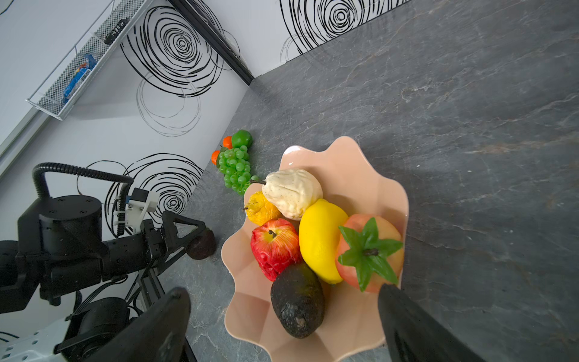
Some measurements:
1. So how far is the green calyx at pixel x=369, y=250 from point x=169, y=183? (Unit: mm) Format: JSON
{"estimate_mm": 709}
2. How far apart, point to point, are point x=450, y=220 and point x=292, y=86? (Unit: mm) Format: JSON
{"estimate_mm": 471}
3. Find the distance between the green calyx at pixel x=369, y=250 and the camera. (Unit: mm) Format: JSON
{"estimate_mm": 145}
